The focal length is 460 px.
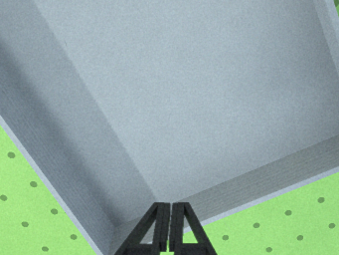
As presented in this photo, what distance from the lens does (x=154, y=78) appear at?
0.756 ft

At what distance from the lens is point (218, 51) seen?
22.3 centimetres

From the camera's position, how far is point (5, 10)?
221 mm

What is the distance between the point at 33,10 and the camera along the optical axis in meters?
0.22

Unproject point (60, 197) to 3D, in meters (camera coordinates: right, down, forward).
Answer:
(-0.053, 0.034, 0.227)

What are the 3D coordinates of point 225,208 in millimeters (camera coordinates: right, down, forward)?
(28, 41, 229)

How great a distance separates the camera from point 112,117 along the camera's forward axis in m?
0.24

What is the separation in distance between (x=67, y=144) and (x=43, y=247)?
0.07 m

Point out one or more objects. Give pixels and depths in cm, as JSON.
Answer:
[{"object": "tray", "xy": [146, 59], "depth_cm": 22.7}]

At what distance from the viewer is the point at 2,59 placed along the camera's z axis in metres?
0.23

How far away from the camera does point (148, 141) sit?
24.4 cm

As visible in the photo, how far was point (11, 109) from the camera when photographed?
0.727 feet
